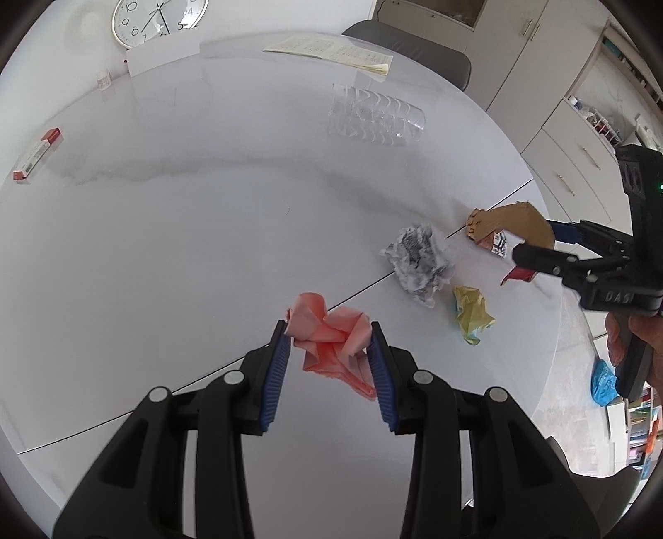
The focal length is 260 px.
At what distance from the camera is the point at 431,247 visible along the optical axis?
0.189 m

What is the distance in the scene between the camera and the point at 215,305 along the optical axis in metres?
0.190

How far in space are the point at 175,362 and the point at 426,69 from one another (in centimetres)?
87.9

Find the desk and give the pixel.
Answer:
(187, 249)

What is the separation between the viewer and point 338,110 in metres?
0.286

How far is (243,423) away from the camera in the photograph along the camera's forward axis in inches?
2.50

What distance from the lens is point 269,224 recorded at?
22.9 centimetres

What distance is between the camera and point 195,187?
0.235 metres

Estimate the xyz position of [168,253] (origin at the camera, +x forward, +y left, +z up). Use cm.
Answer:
(20.1, 14.4, 1.5)

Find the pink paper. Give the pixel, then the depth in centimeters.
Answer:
(332, 338), 11.4 centimeters

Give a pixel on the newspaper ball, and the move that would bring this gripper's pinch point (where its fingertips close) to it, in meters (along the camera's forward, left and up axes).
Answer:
(419, 263), offset (0.062, -0.074, 0.040)

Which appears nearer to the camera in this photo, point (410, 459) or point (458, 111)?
point (410, 459)

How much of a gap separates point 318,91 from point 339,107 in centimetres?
12.3

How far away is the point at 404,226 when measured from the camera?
254mm

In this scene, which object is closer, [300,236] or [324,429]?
[324,429]

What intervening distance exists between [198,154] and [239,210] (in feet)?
0.363

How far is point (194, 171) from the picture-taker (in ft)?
0.801

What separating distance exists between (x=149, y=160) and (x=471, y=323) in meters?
0.402

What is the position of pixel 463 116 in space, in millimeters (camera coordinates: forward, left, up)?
(426, -302, 339)

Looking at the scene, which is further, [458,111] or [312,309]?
[458,111]
